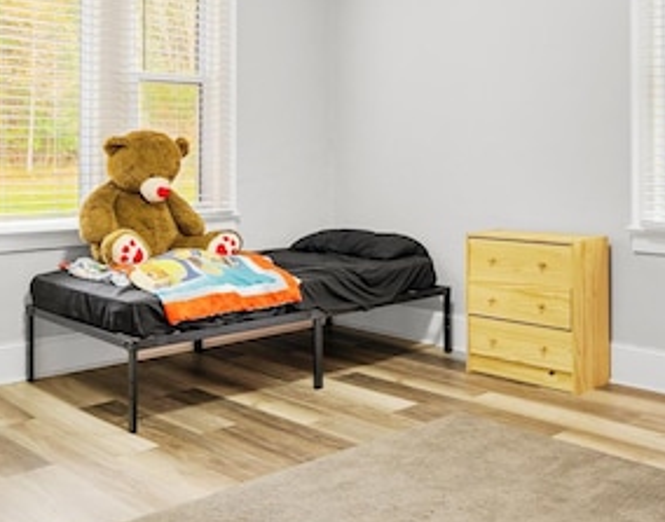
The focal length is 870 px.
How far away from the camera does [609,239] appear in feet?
13.2

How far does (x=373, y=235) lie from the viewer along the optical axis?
4907 millimetres

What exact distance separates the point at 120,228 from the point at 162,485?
1654 millimetres

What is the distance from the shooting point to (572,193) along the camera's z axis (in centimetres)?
417

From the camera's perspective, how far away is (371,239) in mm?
4874

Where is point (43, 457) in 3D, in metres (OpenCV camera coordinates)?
(-1.01, 0.69, 3.18)

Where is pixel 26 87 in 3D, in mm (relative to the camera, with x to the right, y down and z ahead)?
(-1418, -812, 4176)

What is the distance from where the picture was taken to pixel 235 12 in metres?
4.89

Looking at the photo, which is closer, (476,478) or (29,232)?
(476,478)

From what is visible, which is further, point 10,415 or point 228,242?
point 228,242

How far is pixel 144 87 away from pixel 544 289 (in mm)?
2295

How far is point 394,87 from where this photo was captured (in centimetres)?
505

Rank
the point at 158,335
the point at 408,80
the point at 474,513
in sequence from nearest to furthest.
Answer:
the point at 474,513 < the point at 158,335 < the point at 408,80

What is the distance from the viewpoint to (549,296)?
12.8 feet

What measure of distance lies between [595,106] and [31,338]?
2.85 m

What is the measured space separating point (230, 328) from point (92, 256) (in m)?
0.95

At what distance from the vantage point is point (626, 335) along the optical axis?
13.1 ft

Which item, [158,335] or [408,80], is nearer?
[158,335]

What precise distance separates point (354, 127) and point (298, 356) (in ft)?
4.89

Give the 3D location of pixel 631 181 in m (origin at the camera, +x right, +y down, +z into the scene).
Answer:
(1.37, -0.37, 3.90)

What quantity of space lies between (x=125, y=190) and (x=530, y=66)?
6.84 feet

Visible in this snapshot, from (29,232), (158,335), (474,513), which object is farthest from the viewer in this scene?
(29,232)

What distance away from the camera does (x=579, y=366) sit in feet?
12.6
